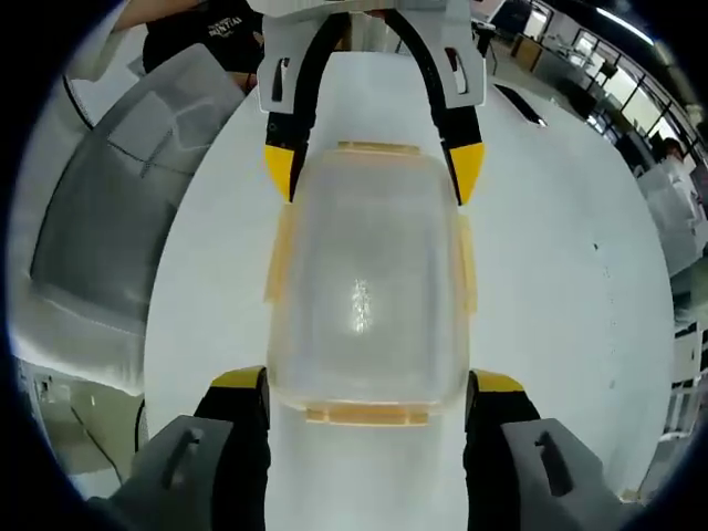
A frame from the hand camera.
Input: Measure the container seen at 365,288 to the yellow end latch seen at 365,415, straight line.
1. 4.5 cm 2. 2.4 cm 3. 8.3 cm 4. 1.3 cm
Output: 3
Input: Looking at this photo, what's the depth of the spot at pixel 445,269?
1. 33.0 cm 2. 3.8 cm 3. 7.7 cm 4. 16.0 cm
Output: 4
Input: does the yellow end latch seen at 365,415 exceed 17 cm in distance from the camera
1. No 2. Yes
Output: 1
